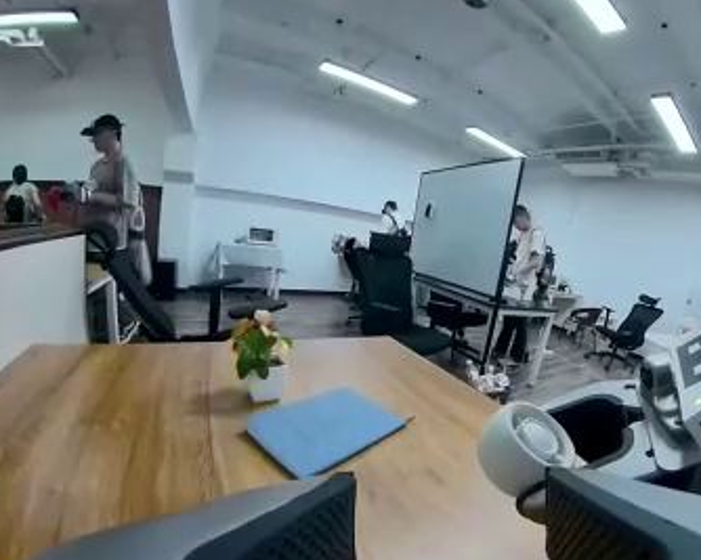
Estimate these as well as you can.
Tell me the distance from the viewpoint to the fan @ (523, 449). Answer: I'd say 0.16 m.
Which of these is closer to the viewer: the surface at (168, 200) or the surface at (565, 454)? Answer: It's the surface at (565, 454).
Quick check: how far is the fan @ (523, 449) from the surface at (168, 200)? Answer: About 4.99 m apart.
